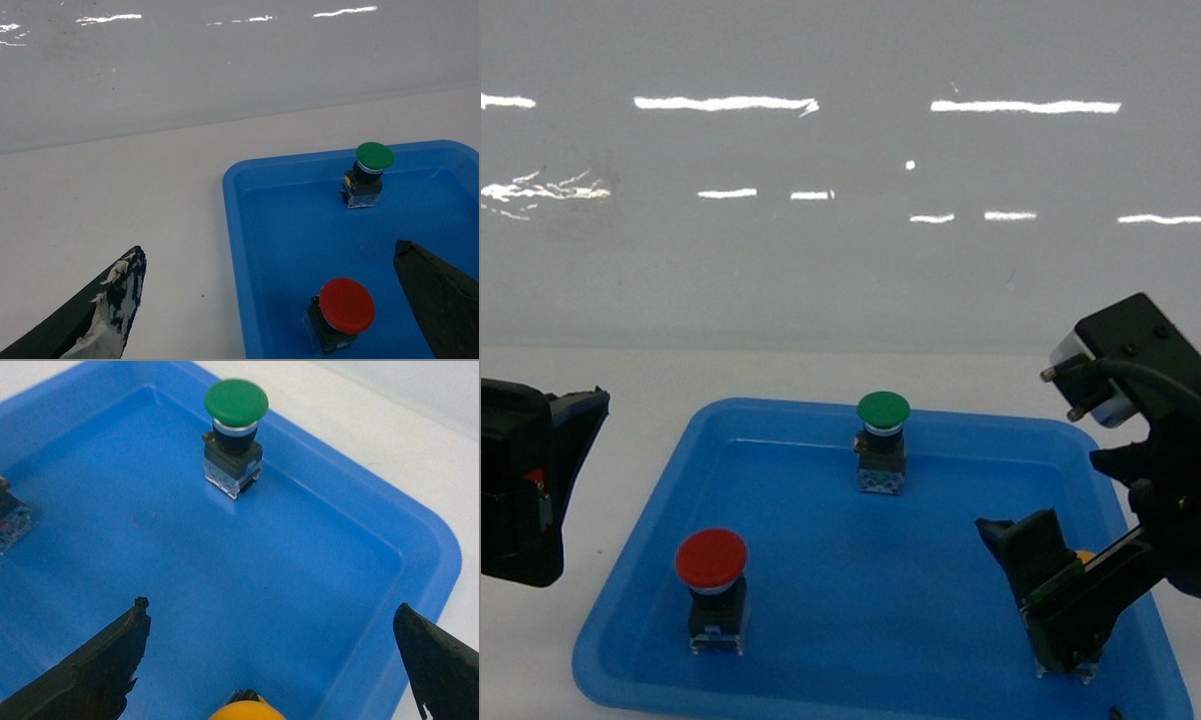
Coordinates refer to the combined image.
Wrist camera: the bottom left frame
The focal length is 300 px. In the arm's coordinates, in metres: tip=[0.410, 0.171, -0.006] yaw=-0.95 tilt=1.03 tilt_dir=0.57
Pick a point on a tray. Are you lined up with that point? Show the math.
Tray: pixel (441, 549)
Spot straight below the gripper: (248, 658)
Gap right in the picture ~ 0.122 m
Gap up in the picture ~ 0.065 m
Picture right, in the arm's axes = (cos(yaw), sin(yaw)) = (cos(-0.95), sin(-0.95)) = (0.582, -0.813)
Picture up, in the arm's axes = (-sin(yaw), cos(yaw)) = (0.813, 0.582)
Move = gap right * picture right + gap up * picture up = 0.122 * (0.582, -0.813) + 0.065 * (0.813, 0.582) = (0.124, -0.061) m
Target = tip + move = (0.410, 0.171) + (0.124, -0.061) = (0.534, 0.110) m
Distance to move = sqrt(0.124**2 + (-0.061)**2) = 0.138 m
Lined up (within 0.02 m)? 0.138 >= 0.02, so no
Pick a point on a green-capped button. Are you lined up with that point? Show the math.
Green-capped button: pixel (237, 400)
Spot straight below the gripper: (248, 658)
Gap right in the picture ~ -0.016 m
Gap up in the picture ~ 0.128 m
Picture right, in the arm's axes = (cos(yaw), sin(yaw)) = (cos(-0.95), sin(-0.95)) = (0.582, -0.813)
Picture up, in the arm's axes = (-sin(yaw), cos(yaw)) = (0.813, 0.582)
Move = gap right * picture right + gap up * picture up = -0.016 * (0.582, -0.813) + 0.128 * (0.813, 0.582) = (0.095, 0.088) m
Target = tip + move = (0.410, 0.171) + (0.095, 0.088) = (0.505, 0.259) m
Distance to move = sqrt(0.095**2 + 0.088**2) = 0.129 m
Lined up (within 0.02 m)? 0.129 >= 0.02, so no
